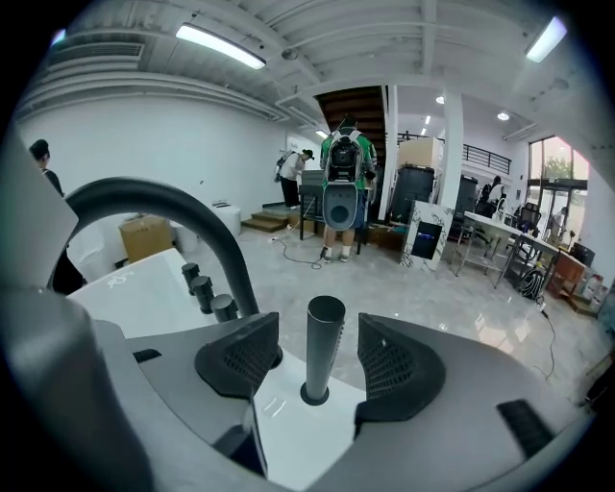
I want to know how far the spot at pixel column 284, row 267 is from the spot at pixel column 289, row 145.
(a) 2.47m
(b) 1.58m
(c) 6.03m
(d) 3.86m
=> d
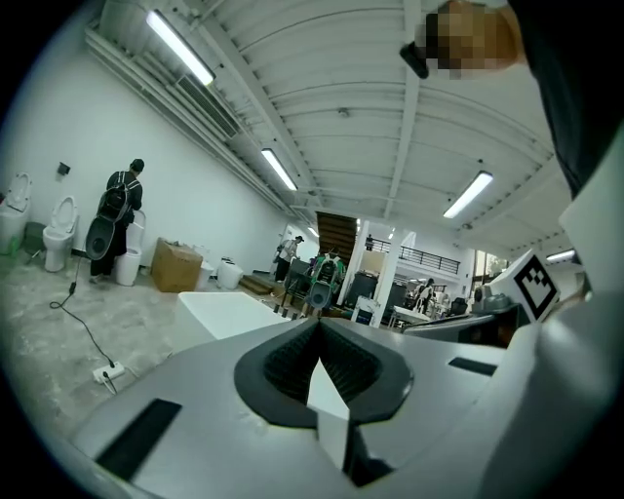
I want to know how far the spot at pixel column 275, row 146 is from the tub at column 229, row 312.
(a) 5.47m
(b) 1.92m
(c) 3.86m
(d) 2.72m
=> d
